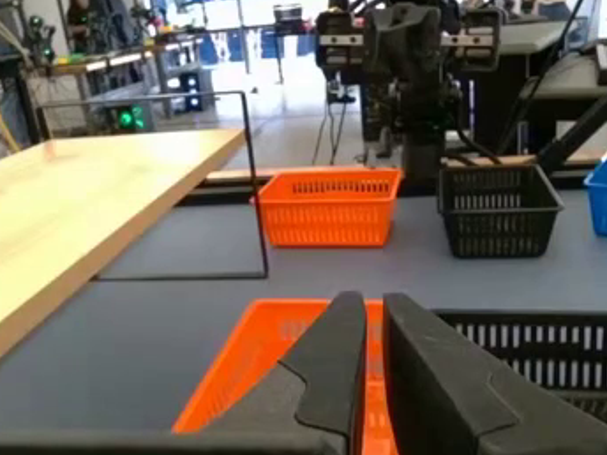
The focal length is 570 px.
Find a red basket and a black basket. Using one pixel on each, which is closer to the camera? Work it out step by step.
Red basket: at (325, 205), depth ≈ 60.6 cm
Black basket: at (517, 221), depth ≈ 53.7 cm
Compare the depths: 53.7 < 60.6
Closer to the camera: black basket
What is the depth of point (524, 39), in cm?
113.8
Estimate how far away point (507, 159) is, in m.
0.81
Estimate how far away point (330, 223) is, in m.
0.61
